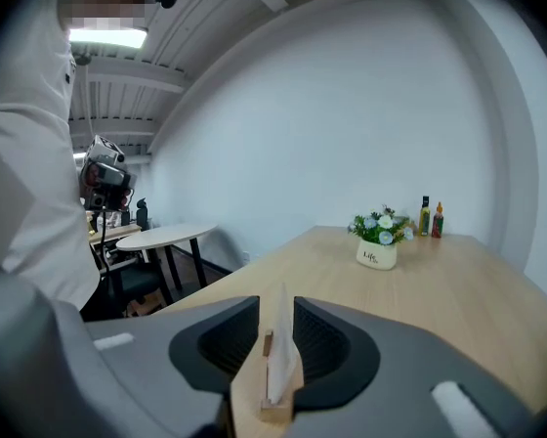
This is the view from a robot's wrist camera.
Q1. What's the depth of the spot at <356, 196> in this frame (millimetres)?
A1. Looks like 850 mm.

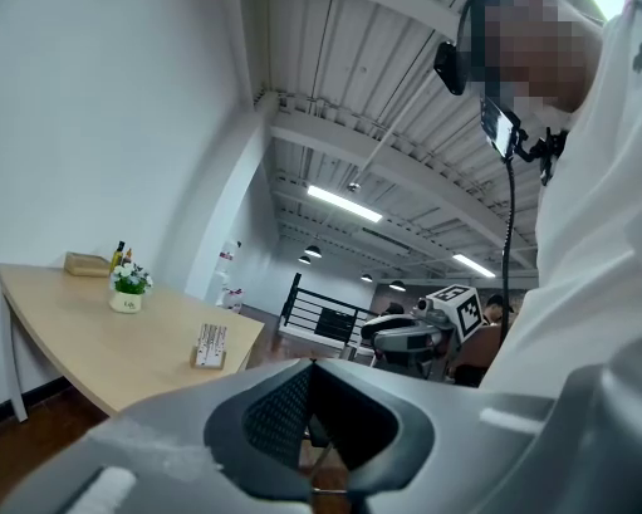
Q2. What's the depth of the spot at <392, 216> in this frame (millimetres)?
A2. Looks like 3668 mm.

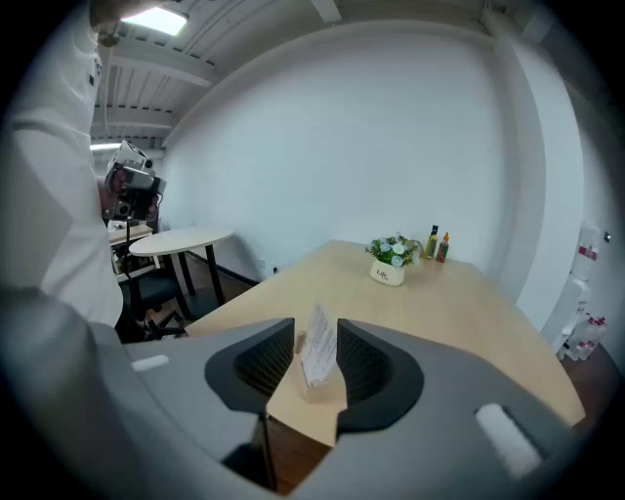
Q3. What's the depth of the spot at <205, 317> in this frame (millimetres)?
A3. Looks like 310 mm.

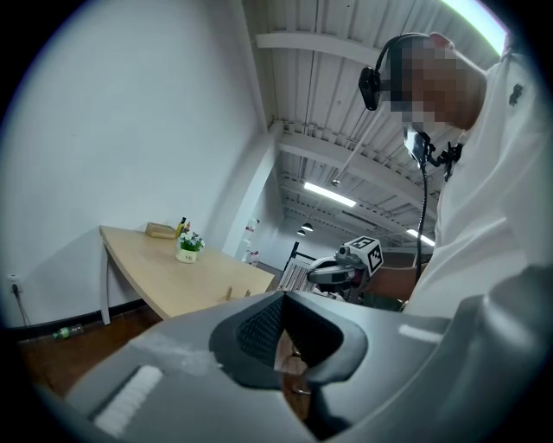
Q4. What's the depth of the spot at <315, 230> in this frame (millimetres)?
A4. Looks like 4667 mm.

